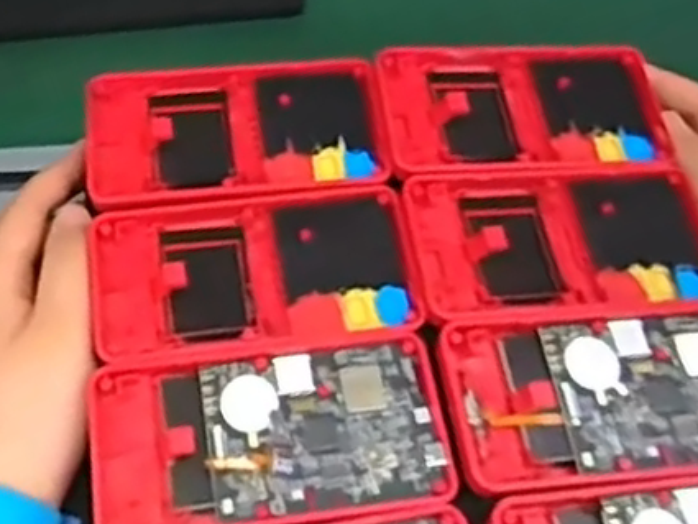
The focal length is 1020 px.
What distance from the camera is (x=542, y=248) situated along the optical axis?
422 mm

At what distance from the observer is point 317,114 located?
1.395ft

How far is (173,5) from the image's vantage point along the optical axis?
541mm

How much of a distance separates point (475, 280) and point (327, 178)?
0.07 m

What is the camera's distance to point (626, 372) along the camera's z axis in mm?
394

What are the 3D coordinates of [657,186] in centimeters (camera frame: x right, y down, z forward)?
(12.6, -3.3, 43.4)

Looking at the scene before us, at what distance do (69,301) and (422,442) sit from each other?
137 millimetres

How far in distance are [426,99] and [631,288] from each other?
112 mm

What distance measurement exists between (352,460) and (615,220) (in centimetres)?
14.9

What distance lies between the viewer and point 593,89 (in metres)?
0.45

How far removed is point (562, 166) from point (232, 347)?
0.16 m

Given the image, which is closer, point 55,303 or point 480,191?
point 55,303

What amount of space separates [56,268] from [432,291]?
0.14 metres

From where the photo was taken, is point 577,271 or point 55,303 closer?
point 55,303

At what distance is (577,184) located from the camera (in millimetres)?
428

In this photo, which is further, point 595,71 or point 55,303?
point 595,71

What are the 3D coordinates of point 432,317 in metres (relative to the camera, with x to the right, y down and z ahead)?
(0.030, 0.019, 0.386)

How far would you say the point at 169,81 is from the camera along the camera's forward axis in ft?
1.39

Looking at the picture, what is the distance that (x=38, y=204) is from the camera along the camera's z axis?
403mm

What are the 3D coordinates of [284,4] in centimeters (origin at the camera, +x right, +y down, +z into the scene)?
(-3.5, -14.1, 54.2)

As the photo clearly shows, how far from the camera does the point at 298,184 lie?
1.341ft
